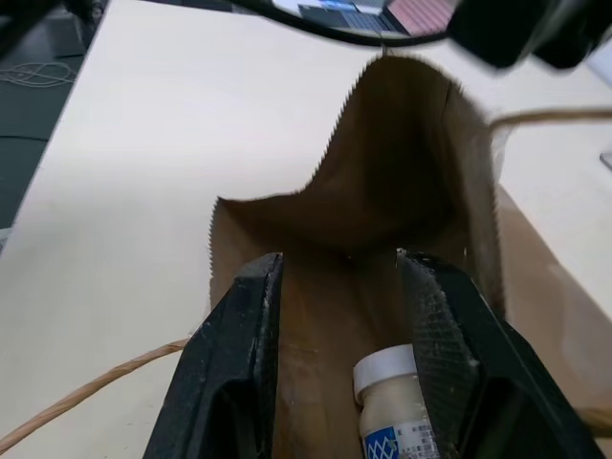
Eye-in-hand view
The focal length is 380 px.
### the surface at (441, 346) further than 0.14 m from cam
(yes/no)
no

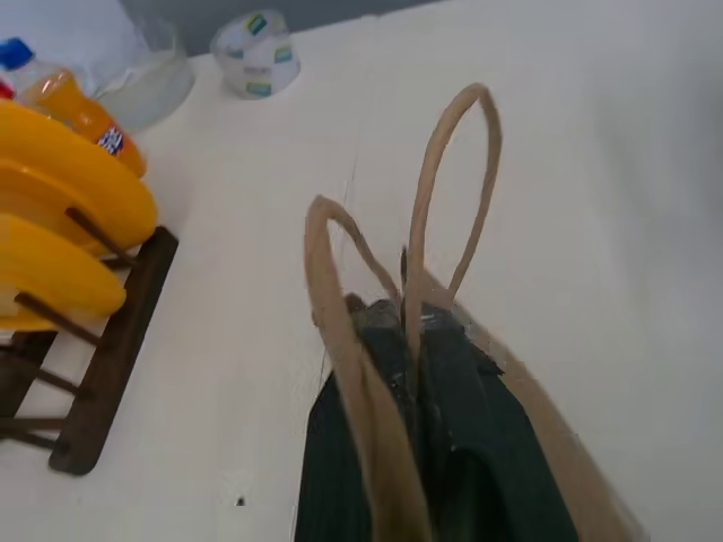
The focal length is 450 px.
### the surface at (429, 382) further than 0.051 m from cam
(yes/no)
yes

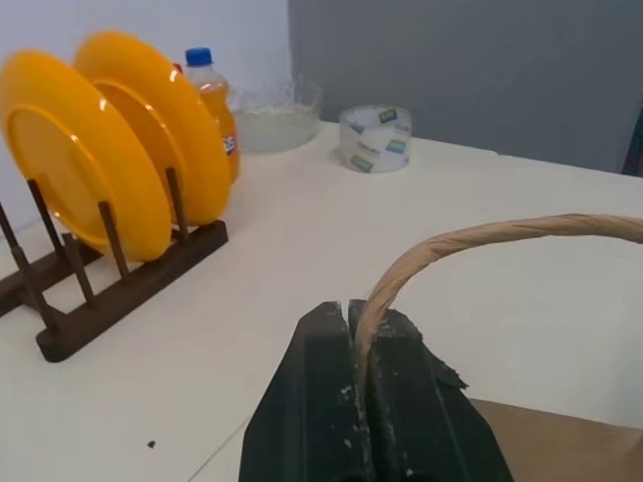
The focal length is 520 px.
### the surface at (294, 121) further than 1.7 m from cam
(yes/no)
no

